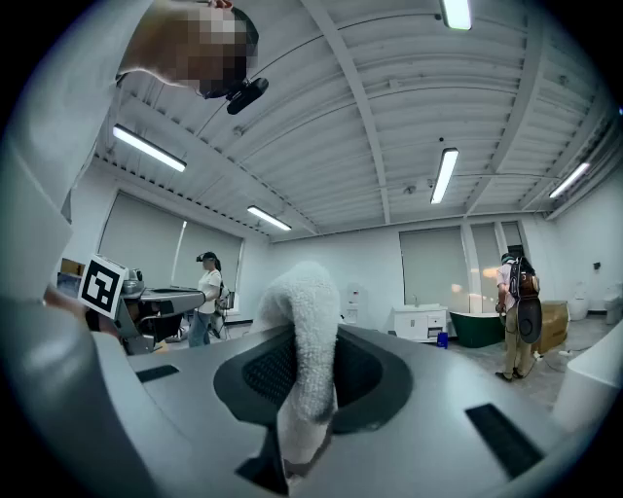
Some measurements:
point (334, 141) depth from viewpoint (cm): 165
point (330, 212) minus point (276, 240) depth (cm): -157
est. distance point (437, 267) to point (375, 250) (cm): 156
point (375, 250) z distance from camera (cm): 357
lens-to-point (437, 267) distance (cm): 281
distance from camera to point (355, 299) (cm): 330
